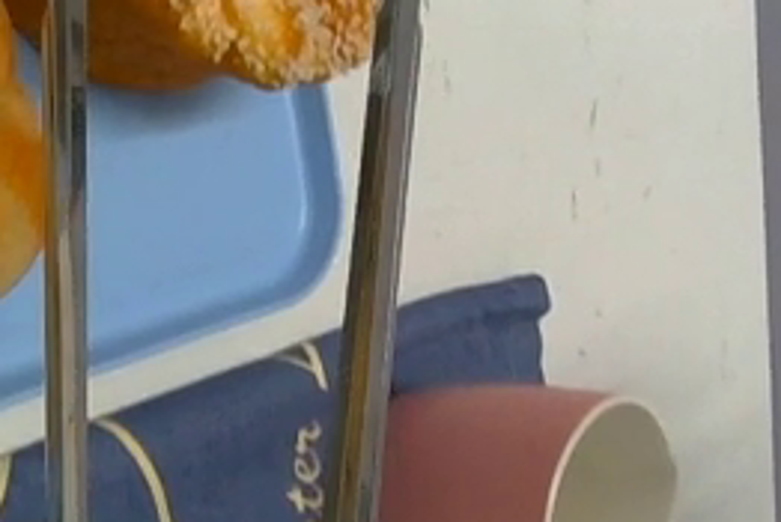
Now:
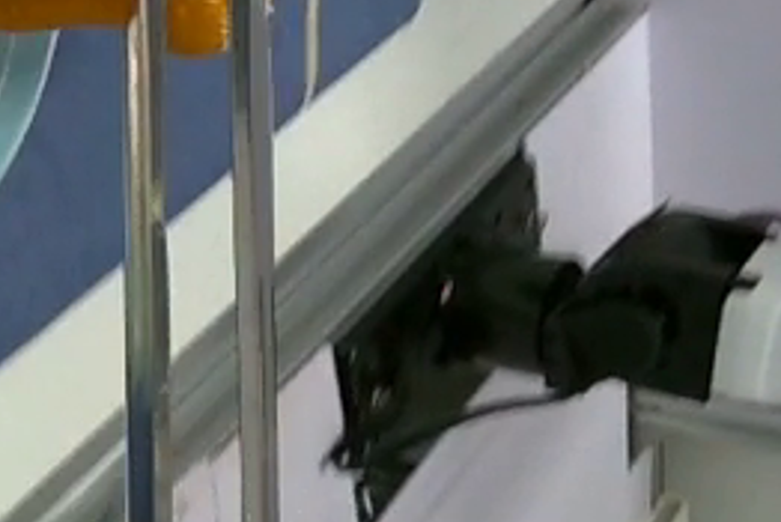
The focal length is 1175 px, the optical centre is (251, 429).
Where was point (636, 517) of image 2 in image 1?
out of view
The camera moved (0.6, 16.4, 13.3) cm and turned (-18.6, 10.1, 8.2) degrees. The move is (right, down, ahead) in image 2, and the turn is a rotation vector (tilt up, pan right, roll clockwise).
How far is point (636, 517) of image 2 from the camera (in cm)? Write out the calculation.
In image 1: out of view, so can't triangulate
Depth by eye ≈ 101.4 cm
